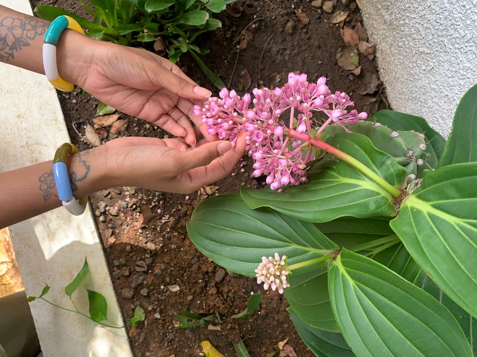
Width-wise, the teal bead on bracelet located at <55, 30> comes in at 1.5 cm.
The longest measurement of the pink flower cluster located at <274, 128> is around 14.6 cm.
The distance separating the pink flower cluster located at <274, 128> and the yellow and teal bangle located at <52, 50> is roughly 28.2 cm.
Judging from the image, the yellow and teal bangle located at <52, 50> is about 8.1 cm long.
